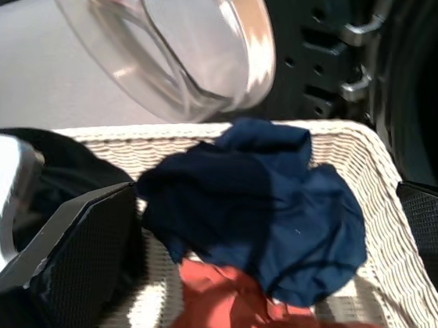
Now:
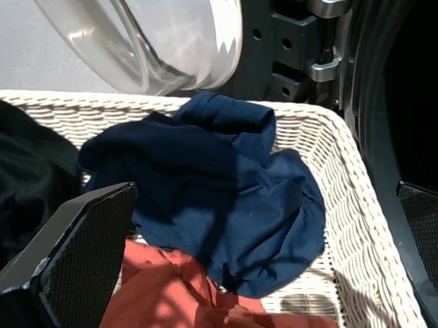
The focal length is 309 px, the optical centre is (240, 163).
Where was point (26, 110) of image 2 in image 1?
[86, 145]
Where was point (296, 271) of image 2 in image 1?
[343, 281]
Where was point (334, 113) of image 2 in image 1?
[366, 127]
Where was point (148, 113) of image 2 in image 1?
[192, 141]
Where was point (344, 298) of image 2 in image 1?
[390, 305]
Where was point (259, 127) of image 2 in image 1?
[296, 147]
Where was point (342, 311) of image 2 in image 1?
[389, 317]
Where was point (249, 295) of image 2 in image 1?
[300, 305]
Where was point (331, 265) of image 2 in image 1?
[374, 274]
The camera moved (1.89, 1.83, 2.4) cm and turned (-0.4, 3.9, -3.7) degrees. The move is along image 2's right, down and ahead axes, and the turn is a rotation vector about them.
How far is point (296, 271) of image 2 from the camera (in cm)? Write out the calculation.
In image 1: (343, 281)
Lens distortion: small
Without the rotation = (343, 281) rotated by (0.4, -3.9, 3.7) degrees = (312, 282)
Disparity in x = 312 - 296 = 16 px
Pixels from centre = 312 - 240 = 72 px
Depth = (focal length * move right - pixels from centre * move ahead) / disparity = (309 * 1.89 - 72 * 2.4) / 16 = (584.01 - 172.8) / 16 = 411.21 / 16 = 25.7 cm
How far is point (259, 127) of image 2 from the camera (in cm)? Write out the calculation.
In image 1: (296, 147)
Lens distortion: small
Without the rotation = (296, 147) rotated by (0.4, -3.9, 3.7) degrees = (276, 148)
Disparity in y = 148 - 127 = 21 px
Pixels from centre = 148 - 163 = -15 px
Depth = (focal length * move down - pixels from centre * move ahead) / disparity = (309 * 1.83 - (-15) * 2.4) / 21 = (565.47 - (-36)) / 21 = 601.47 / 21 = 28.6 cm
